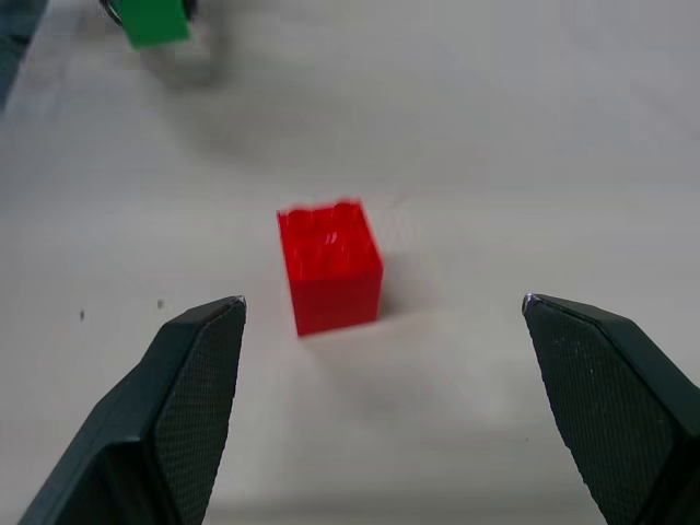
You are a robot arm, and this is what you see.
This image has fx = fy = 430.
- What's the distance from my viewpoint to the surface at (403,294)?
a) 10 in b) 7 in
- b) 7 in
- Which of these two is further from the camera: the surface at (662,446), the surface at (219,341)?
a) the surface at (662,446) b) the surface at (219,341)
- b) the surface at (219,341)
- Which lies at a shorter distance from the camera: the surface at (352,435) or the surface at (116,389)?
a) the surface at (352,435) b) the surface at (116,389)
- b) the surface at (116,389)
